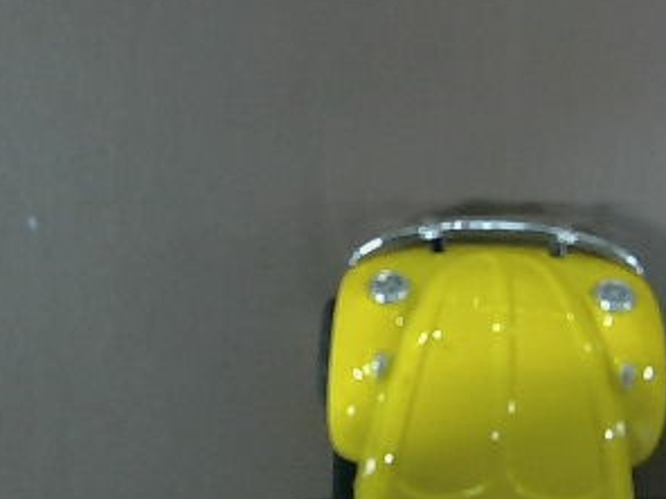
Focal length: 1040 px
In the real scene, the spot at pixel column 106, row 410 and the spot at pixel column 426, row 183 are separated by 63 mm, point to point.
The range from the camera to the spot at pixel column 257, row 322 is 169 mm.
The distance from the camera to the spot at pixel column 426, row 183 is 164 mm.
